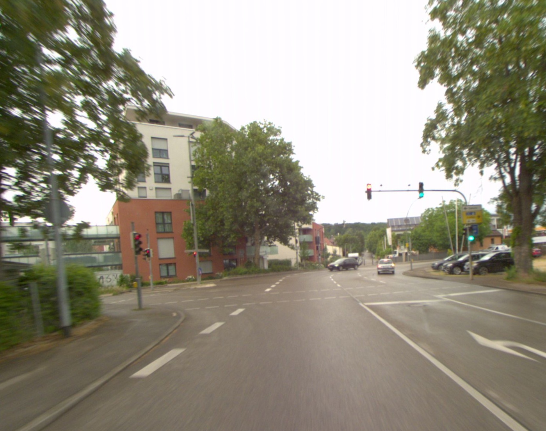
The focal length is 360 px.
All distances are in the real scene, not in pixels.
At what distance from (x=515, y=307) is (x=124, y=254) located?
3707 centimetres

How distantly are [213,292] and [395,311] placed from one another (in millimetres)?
12937

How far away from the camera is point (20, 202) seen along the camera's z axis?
10.5m

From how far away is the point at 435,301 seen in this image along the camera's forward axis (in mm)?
12480

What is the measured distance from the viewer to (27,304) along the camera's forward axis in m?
8.12

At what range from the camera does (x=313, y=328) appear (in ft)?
28.0

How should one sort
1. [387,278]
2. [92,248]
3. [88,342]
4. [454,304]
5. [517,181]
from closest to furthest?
1. [88,342]
2. [454,304]
3. [517,181]
4. [387,278]
5. [92,248]

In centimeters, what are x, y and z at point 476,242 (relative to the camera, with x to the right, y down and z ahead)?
(3693, 463, 5988)

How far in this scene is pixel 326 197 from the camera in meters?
38.8

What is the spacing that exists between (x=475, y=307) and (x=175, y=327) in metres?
9.23

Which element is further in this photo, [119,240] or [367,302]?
[119,240]

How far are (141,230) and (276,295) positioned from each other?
87.0 ft

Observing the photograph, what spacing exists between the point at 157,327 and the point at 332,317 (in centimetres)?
492

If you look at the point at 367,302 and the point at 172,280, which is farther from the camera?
the point at 172,280

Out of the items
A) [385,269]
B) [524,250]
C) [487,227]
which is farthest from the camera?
[487,227]

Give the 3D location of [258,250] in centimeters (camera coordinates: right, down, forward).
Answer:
(-136, 399, 3963)

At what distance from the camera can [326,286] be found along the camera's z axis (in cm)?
2182

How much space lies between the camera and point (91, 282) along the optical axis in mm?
11781

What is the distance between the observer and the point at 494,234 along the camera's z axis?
6486 centimetres

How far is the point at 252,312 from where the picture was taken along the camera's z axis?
39.8ft

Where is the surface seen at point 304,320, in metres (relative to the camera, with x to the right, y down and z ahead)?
(0.92, 3.00, 9.77)

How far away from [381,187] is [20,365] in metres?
17.2

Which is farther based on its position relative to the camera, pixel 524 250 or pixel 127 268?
pixel 127 268
